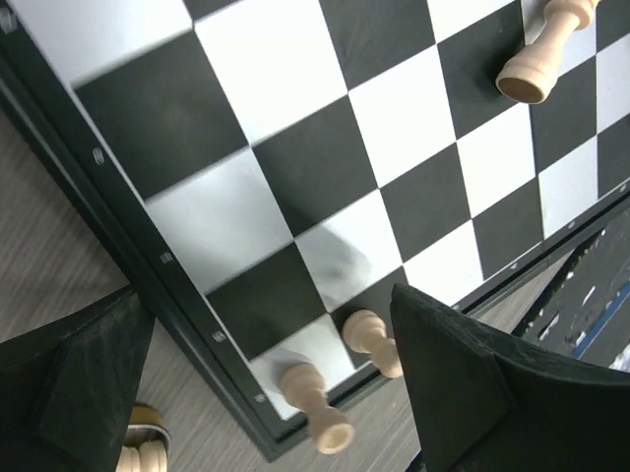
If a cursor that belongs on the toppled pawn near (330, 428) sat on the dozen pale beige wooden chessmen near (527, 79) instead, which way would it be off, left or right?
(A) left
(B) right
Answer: B
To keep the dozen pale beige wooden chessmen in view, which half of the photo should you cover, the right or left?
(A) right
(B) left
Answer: B
